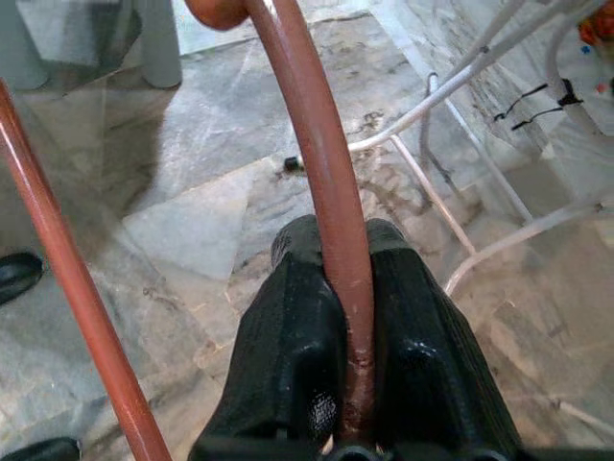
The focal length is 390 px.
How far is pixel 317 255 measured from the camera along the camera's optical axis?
0.221 feet

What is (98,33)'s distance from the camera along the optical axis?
0.814 m

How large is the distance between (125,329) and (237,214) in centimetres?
30.0

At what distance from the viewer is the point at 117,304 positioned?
694 millimetres

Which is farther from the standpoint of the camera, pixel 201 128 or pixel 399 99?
pixel 399 99

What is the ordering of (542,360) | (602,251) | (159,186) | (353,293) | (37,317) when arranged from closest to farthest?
(353,293), (37,317), (159,186), (542,360), (602,251)

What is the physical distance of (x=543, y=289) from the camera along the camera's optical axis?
1.006m

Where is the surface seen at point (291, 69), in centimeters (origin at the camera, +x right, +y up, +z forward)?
(-0.2, 2.4, 6.1)

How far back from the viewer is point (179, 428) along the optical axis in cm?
66.4

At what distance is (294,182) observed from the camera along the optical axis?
86.9 centimetres

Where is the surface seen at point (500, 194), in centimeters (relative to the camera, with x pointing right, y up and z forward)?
(52.5, 8.5, 104.6)

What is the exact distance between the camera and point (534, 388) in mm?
913

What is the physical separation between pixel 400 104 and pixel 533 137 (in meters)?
0.473

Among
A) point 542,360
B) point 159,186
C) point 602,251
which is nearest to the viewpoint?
point 159,186

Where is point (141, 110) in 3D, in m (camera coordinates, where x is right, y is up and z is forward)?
(-0.342, 0.238, 0.804)

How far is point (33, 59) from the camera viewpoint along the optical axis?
2.330 feet

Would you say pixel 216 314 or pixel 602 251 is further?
pixel 602 251

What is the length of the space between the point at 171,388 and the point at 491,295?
2.452 ft

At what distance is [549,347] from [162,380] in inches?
35.52

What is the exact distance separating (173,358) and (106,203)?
0.318 meters

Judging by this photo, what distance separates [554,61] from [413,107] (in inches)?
16.15

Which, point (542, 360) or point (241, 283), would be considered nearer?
point (241, 283)

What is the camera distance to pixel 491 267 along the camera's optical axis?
967 mm
